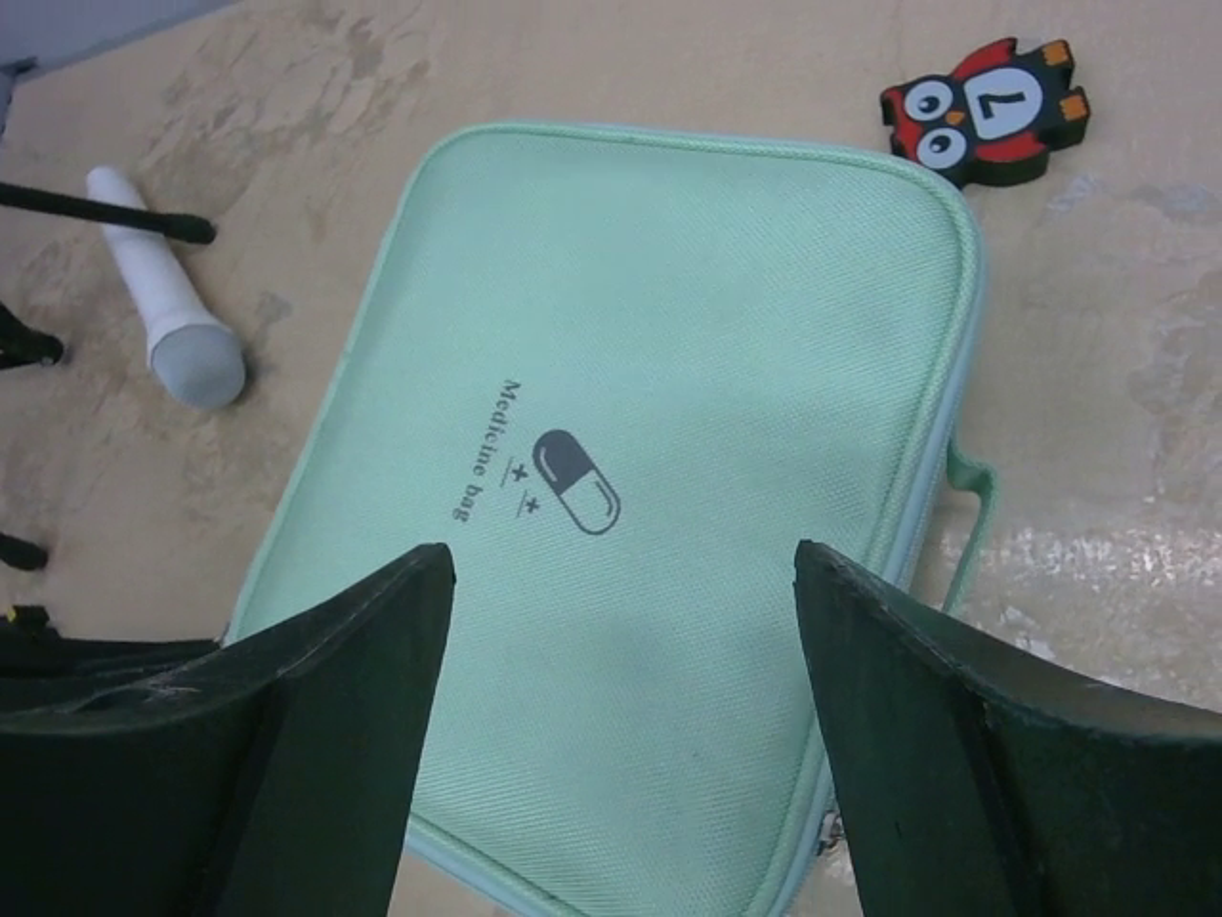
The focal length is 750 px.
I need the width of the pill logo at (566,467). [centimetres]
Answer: about 1.6 cm
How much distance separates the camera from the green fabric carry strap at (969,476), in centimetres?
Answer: about 28.0 cm
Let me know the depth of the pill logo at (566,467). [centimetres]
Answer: about 24.6 cm
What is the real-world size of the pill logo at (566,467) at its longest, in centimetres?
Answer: about 3.9 cm
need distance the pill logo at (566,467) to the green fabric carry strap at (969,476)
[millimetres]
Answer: about 152 mm
